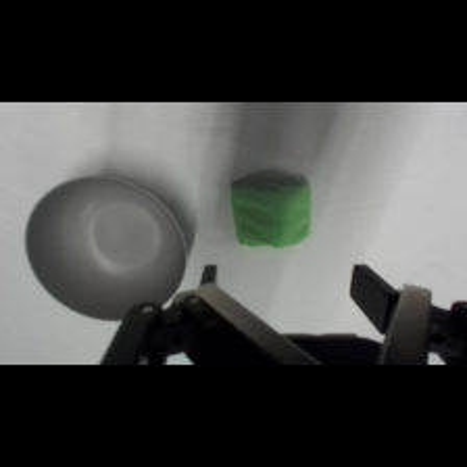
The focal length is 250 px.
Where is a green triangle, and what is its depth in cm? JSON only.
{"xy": [272, 209], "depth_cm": 29.5}
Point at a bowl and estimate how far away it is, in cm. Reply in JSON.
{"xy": [105, 244], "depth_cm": 34.4}
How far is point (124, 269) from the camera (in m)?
0.358
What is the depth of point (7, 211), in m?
0.323
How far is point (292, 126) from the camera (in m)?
0.312
